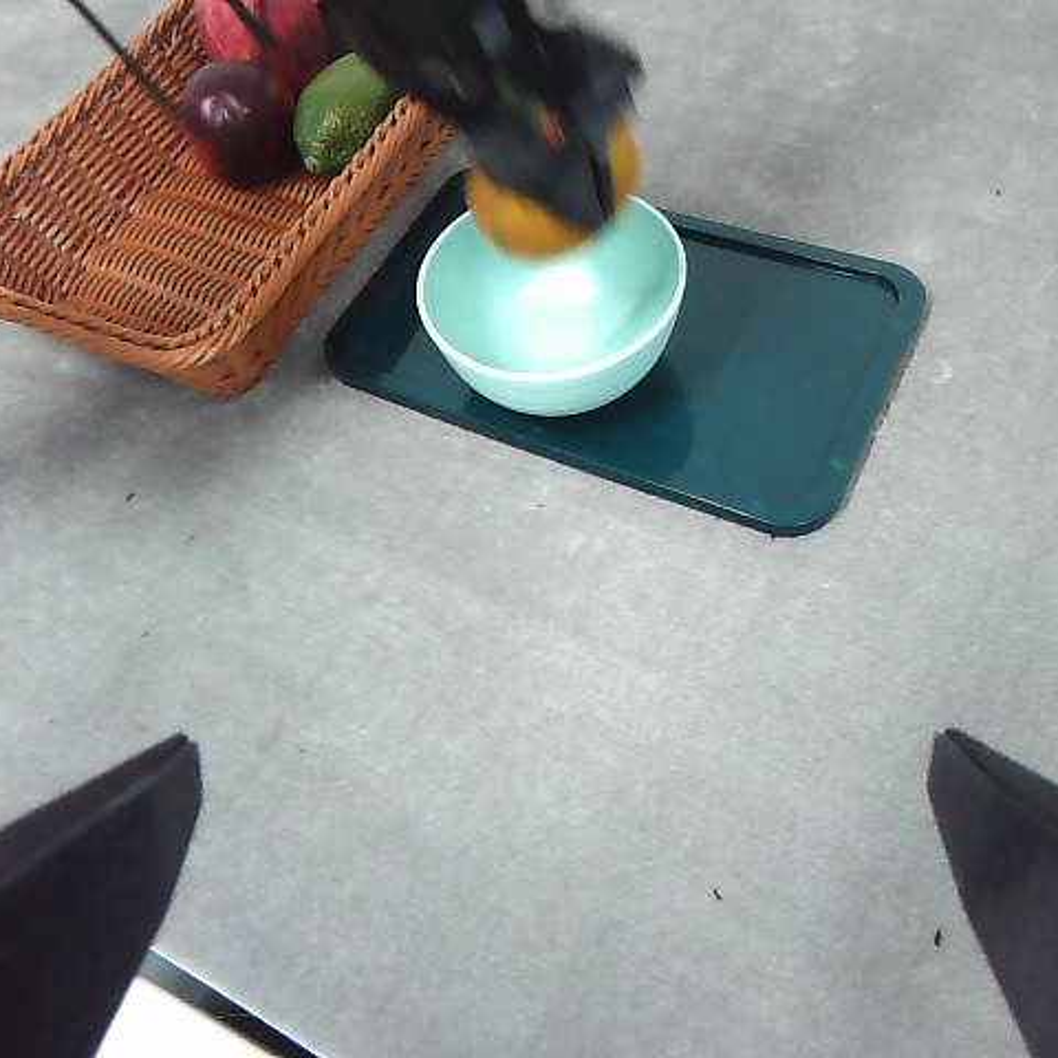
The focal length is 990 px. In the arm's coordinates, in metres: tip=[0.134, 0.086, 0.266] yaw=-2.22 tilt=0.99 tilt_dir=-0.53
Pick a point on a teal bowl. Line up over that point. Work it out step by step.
Teal bowl: pixel (554, 336)
Spot straight below the gripper: (690, 1049)
Gap right in the image ~ -0.044 m
Gap up in the image ~ 0.306 m
Image right, in the arm's axes = (cos(yaw), sin(yaw)) = (cos(-2.22), sin(-2.22)) = (-0.605, -0.797)
Image up, in the arm's axes = (-sin(yaw), cos(yaw)) = (0.797, -0.605)
Move = gap right * image right + gap up * image up = -0.044 * (-0.605, -0.797) + 0.306 * (0.797, -0.605) = (0.271, -0.150) m
Target = tip + move = (0.134, 0.086) + (0.271, -0.150) = (0.405, -0.064) m
Length of the move = sqrt(0.271**2 + (-0.150)**2) = 0.310 m
Lined up before the move (within 0.02 m)? 0.310 >= 0.02, so no
